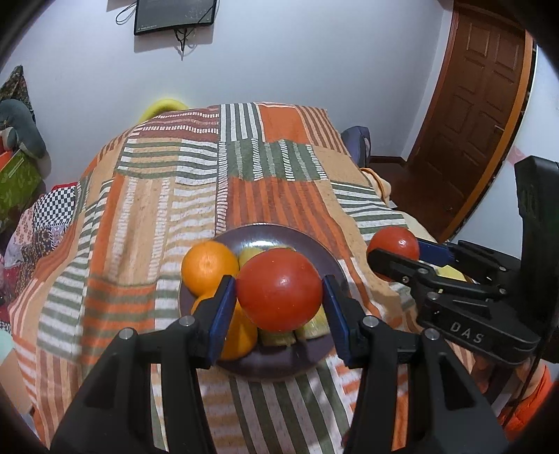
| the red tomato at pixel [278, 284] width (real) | 44 mm |
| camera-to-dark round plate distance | 183 mm |
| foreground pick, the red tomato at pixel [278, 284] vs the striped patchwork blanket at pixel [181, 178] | the red tomato |
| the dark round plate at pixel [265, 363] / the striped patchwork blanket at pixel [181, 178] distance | 311 mm |
